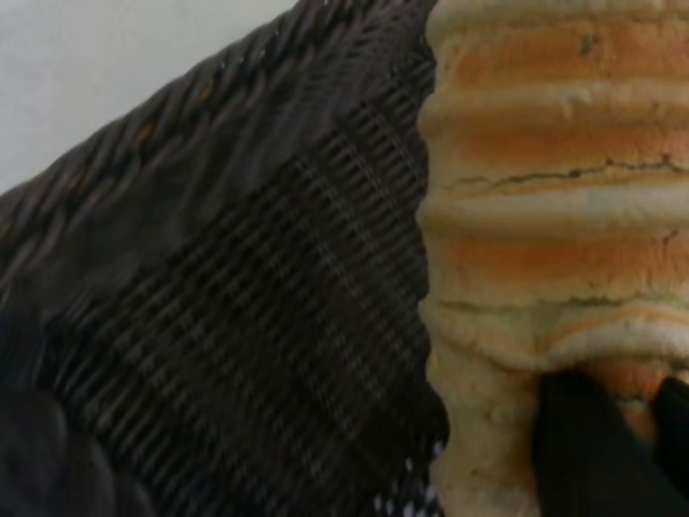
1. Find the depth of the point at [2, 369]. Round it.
22 centimetres
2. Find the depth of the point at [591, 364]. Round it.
11 centimetres
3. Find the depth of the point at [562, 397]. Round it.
11 centimetres
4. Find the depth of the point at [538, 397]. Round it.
12 centimetres
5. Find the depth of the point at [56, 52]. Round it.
25 centimetres
